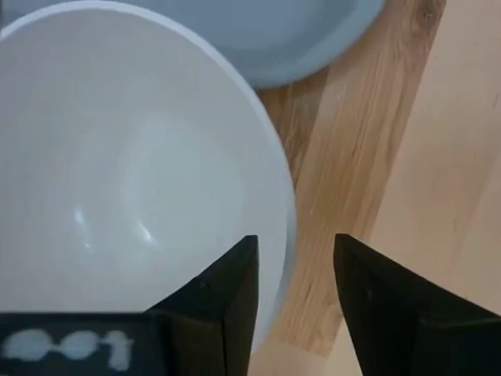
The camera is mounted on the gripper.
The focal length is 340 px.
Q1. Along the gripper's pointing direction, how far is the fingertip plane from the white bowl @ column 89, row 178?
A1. 61mm

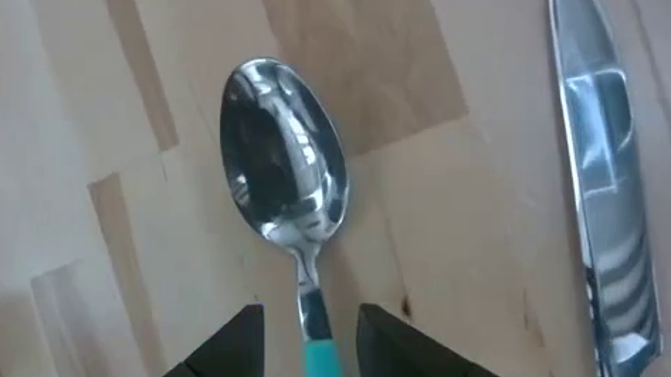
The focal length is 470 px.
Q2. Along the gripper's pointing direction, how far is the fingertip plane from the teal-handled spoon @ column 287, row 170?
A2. 38mm

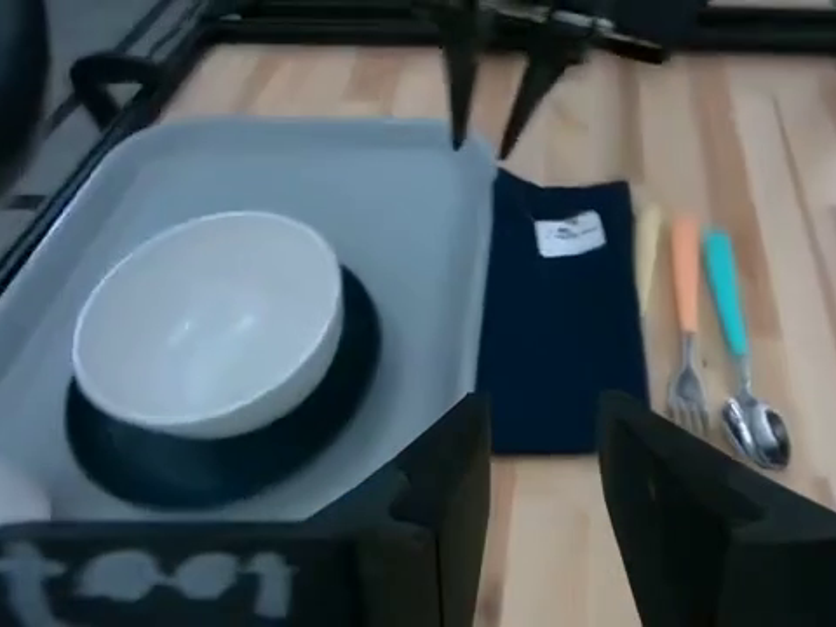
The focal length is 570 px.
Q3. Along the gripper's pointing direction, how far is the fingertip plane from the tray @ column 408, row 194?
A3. 399mm

